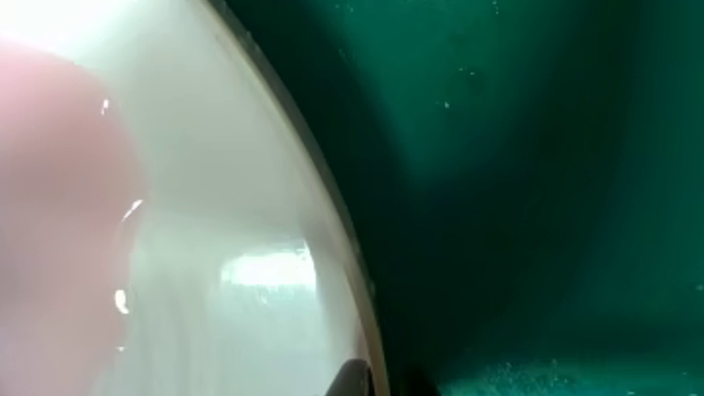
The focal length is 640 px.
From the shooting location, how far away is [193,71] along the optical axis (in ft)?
0.28

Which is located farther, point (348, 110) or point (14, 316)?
point (14, 316)

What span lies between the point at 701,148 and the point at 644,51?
0.01 m

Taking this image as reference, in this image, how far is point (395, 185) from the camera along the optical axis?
90 mm

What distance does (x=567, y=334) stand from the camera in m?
0.09

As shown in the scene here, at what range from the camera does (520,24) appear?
77mm

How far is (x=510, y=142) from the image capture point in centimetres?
8.3

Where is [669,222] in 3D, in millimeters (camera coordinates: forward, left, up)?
(82, -42, -3)

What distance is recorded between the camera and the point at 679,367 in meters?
0.09

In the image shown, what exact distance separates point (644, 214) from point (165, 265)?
7.0 centimetres

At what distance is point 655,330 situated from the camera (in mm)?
88

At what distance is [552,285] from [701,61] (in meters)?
0.04

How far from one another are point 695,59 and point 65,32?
3.25 inches

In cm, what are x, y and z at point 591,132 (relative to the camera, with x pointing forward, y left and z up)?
(8.0, -3.1, 0.8)

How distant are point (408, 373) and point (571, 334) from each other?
2.5 cm

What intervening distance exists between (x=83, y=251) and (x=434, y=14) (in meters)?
0.07

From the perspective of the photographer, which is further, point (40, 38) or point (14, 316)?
point (14, 316)

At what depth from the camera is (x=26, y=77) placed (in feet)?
0.30

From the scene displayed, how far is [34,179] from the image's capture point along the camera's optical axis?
10.0 centimetres

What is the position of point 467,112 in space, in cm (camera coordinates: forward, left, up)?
(8.3, -1.5, 1.1)
